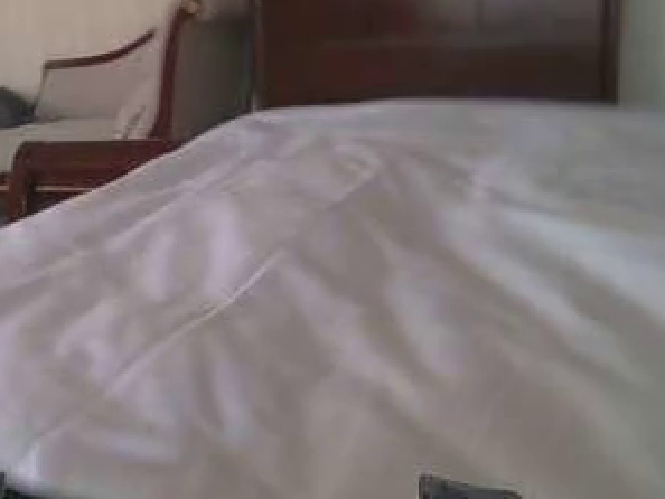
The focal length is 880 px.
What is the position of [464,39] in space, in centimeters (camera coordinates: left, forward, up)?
(-40.0, 289.5, 65.7)

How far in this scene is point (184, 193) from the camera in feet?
3.248

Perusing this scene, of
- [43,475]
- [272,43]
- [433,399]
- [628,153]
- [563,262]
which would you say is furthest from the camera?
[272,43]

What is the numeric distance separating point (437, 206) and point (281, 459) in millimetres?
464

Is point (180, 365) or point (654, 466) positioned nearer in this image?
point (654, 466)

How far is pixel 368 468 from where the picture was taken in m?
0.411

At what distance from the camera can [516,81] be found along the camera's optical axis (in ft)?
9.488

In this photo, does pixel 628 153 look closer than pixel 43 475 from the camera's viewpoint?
No

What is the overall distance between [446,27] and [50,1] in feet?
6.114

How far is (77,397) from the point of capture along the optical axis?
1.523ft

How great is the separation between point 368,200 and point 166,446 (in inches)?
18.72

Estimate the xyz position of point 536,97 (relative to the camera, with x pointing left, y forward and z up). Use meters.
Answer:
(-0.614, 2.887, 0.467)

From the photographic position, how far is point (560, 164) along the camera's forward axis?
0.950m

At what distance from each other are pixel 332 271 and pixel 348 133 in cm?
61.8

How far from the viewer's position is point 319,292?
2.065 feet

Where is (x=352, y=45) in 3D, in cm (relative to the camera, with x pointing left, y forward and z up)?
(-5.7, 299.4, 67.3)

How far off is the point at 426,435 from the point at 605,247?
300 mm

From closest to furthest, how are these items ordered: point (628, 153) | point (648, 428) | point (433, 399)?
point (648, 428)
point (433, 399)
point (628, 153)

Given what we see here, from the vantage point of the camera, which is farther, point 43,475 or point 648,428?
point 648,428

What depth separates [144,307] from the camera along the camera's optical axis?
60.5 centimetres

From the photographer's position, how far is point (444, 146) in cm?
110.4

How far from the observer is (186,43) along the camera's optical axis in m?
2.908

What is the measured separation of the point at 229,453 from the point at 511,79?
2.614 m
